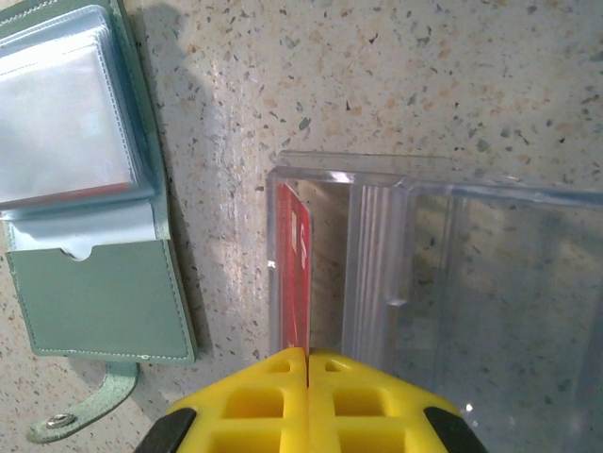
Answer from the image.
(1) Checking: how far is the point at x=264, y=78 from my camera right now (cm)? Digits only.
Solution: 13.0
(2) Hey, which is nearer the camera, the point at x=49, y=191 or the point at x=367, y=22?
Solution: point at x=367, y=22
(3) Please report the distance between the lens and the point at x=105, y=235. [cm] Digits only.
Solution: 16.3
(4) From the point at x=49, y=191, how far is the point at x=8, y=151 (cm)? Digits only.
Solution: 2.6
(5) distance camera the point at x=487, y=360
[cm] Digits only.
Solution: 12.7
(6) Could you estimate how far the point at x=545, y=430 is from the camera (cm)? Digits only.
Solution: 12.6
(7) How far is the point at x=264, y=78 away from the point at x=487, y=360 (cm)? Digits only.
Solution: 12.5
